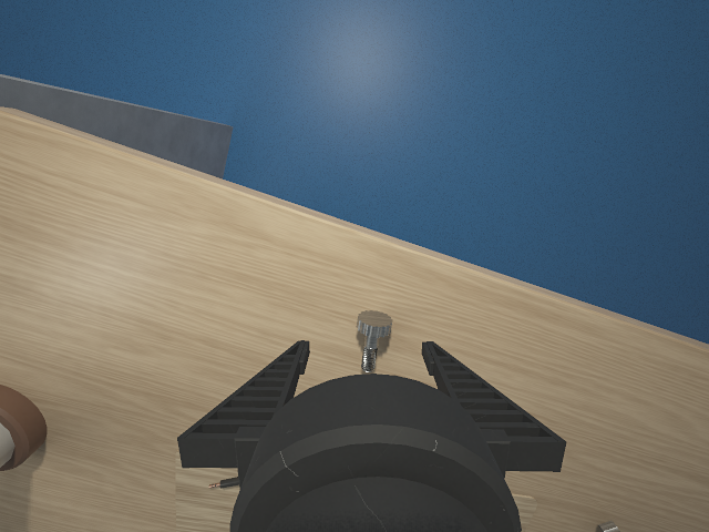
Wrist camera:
distance camera the point at column 206, row 490
Answer in millimetres. Tell me briefly.
=> The range from the camera to the point at column 206, row 490 is 352 millimeters.
distance camera the plug located at column 226, row 483
Answer in millimetres. Tell me briefly.
=> The range from the camera to the plug located at column 226, row 483 is 340 millimeters.
distance camera the bolt located at column 373, row 329
Answer in millimetres. Tell me briefly.
=> The range from the camera to the bolt located at column 373, row 329 is 257 millimeters.
